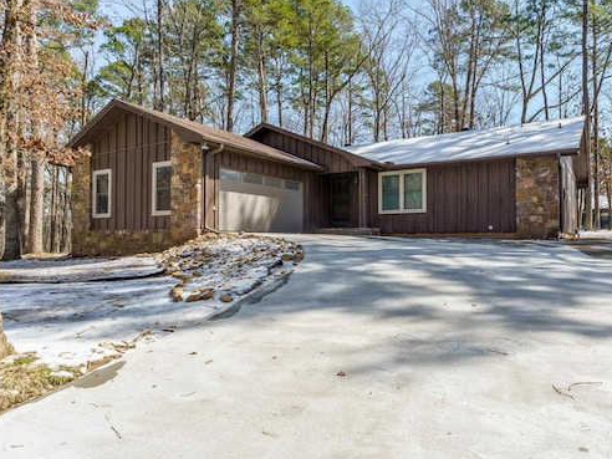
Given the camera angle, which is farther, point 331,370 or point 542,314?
point 542,314

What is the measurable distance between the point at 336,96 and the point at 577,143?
14324 mm

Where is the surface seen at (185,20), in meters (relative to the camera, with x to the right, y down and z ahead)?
(-4.92, -8.61, 18.49)

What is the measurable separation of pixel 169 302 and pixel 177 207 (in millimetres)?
5980

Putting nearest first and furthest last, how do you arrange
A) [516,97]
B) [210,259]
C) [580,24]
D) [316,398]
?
1. [316,398]
2. [210,259]
3. [580,24]
4. [516,97]

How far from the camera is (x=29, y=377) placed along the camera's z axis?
224 centimetres

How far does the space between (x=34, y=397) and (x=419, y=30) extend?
886 inches

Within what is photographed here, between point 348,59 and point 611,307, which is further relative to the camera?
point 348,59

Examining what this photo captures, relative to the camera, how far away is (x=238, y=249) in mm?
7334

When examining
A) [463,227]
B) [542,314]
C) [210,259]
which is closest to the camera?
[542,314]

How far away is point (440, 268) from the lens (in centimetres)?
481

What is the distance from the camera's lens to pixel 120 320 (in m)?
3.40

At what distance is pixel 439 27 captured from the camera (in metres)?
20.2

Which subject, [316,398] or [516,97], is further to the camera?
[516,97]

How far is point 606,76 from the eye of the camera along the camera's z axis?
18501mm

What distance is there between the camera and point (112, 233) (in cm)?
1085

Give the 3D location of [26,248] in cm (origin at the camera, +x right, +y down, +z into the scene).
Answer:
(-901, 62, 1465)

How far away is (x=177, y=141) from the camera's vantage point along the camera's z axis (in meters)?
9.78

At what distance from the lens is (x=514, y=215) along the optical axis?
1026cm

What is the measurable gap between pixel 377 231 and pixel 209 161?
4.76 meters

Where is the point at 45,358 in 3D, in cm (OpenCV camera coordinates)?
(-146, 73, 252)

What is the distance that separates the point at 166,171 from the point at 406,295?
25.7ft

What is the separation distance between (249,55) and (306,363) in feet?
63.7
